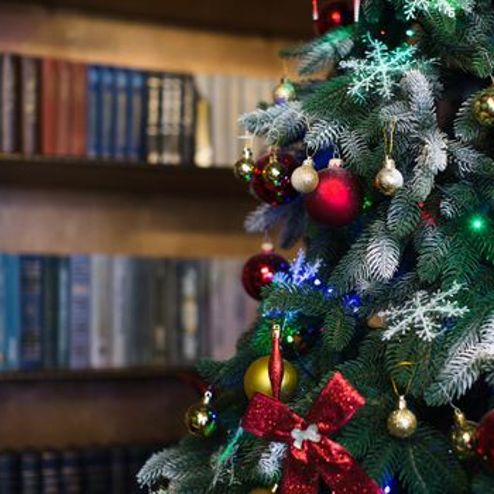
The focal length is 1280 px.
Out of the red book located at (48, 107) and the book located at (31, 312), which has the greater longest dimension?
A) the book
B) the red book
A
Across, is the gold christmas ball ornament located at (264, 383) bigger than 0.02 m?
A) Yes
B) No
A
